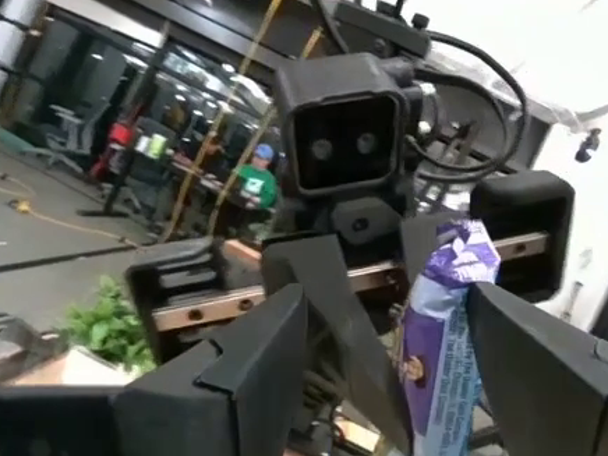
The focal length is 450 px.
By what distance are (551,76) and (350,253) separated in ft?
14.623

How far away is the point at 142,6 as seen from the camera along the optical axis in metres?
5.105

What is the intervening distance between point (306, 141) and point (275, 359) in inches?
4.45

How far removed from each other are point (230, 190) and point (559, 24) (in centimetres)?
343.3

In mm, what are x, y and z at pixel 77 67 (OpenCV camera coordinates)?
(-2490, -1778, 5240)

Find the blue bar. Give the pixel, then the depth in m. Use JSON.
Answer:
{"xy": [438, 339], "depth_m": 0.107}

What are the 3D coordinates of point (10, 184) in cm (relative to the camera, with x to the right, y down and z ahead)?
(-288.2, -42.9, 474.9)

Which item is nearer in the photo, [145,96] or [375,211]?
[375,211]

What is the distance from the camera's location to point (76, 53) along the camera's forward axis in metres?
5.233

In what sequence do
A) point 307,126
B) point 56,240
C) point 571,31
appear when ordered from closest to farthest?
point 307,126
point 571,31
point 56,240

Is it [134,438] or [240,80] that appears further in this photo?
[240,80]

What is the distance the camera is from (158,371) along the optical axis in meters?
0.067

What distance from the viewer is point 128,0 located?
511.5 cm

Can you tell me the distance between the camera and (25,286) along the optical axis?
3.036 meters

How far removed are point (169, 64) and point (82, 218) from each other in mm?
1879

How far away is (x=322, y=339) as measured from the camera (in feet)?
0.533

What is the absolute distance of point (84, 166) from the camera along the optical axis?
5.413m

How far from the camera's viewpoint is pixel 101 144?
5320mm
